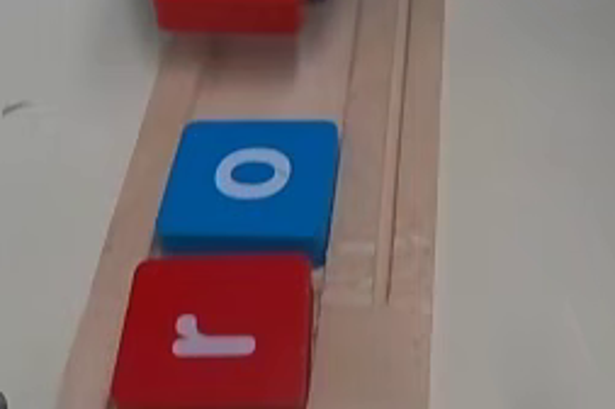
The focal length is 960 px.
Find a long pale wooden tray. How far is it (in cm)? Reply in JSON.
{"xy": [365, 64], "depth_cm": 19.3}
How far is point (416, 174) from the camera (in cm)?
17.2
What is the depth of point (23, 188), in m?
0.190
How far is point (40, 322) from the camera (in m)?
0.169
